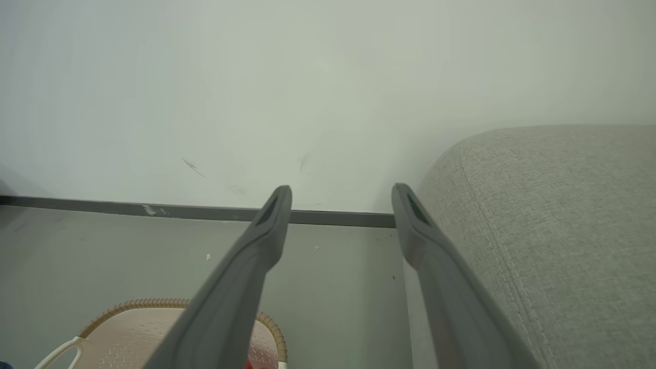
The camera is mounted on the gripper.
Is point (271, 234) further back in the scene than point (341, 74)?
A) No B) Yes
A
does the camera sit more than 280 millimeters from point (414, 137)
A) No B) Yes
B
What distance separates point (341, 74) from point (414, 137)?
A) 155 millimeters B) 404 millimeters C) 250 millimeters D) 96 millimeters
A
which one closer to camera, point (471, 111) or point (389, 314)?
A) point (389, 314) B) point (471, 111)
B
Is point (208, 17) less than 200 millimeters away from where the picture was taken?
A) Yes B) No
B
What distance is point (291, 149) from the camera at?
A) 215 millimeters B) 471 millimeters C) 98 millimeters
B
